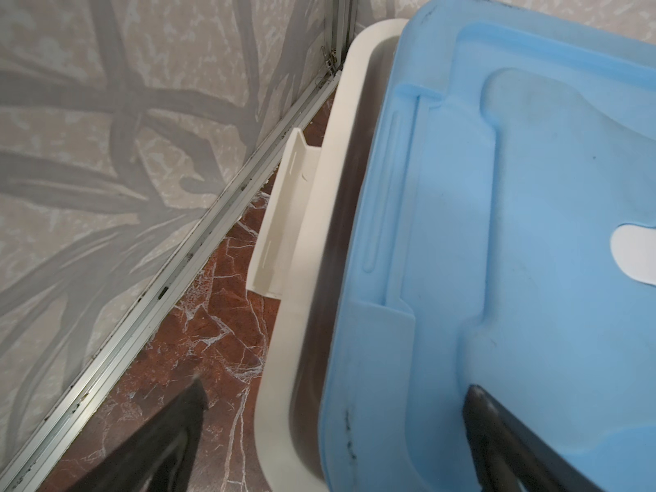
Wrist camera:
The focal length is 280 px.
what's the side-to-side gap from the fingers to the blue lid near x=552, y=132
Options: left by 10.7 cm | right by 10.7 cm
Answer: right by 10.7 cm
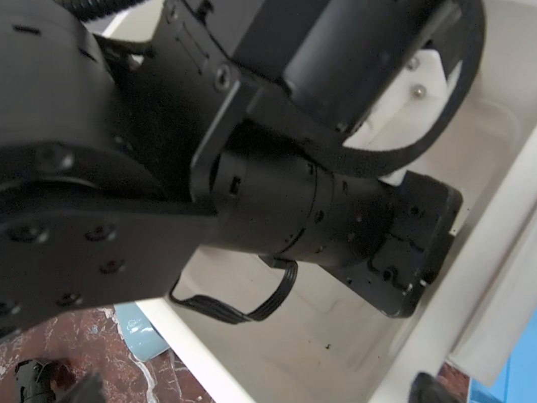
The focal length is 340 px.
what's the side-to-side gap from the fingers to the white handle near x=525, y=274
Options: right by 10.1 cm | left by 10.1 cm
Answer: right by 10.1 cm
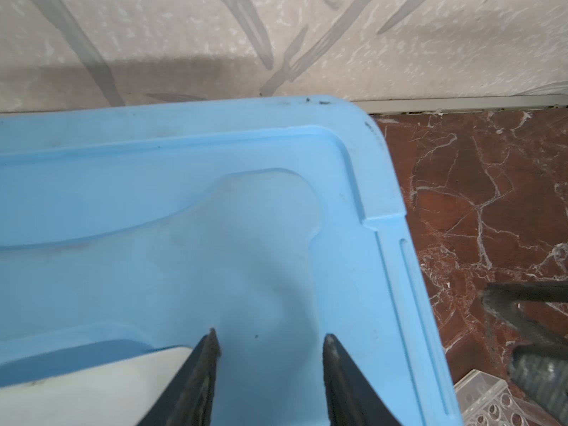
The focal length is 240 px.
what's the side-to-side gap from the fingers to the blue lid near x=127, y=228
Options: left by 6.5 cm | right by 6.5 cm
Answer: left by 6.5 cm
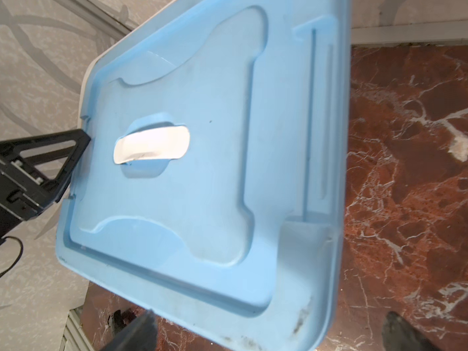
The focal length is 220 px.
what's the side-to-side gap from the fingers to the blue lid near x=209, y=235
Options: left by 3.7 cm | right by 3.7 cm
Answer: left by 3.7 cm
